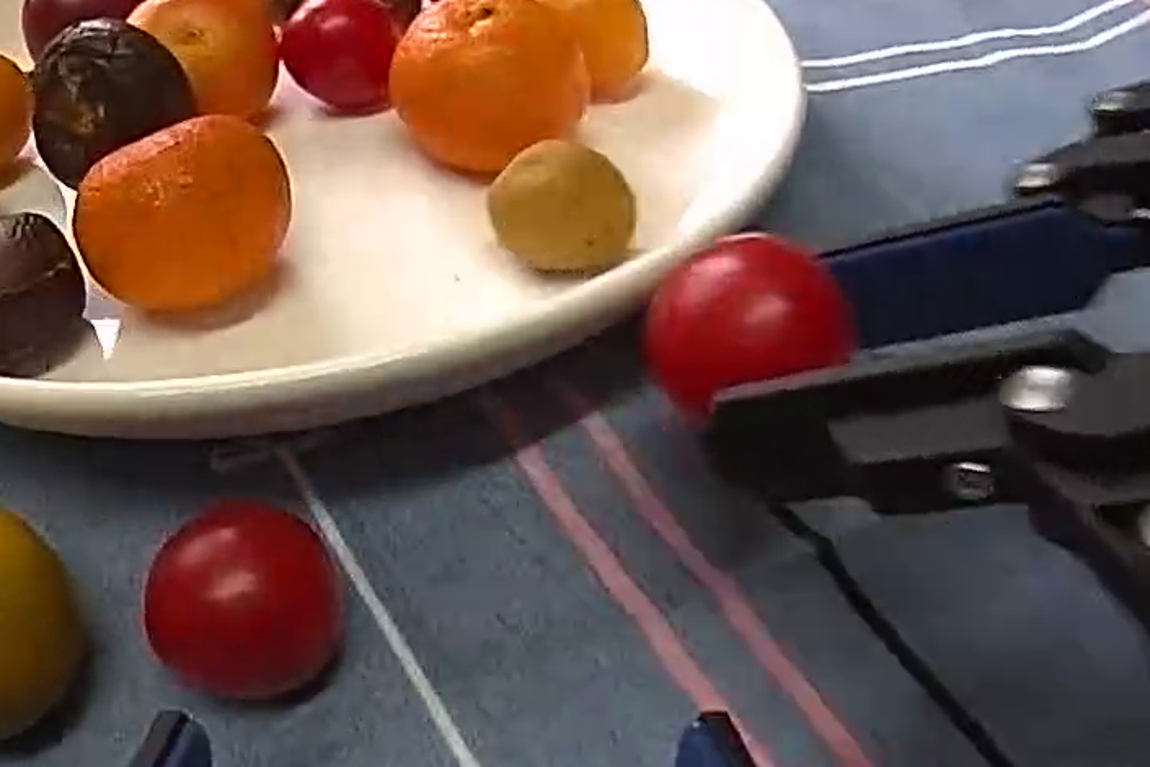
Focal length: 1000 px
To make 'the dark red tomato located at (240, 586) is ___ the camera than the red cherry tomato located at (340, 41)' false, which would you put in the blank, closer to or farther from?
Farther from
Does hugging the right side of the frame give more or less clearance from the white plate located at (393, 299) than hugging the left side?
More
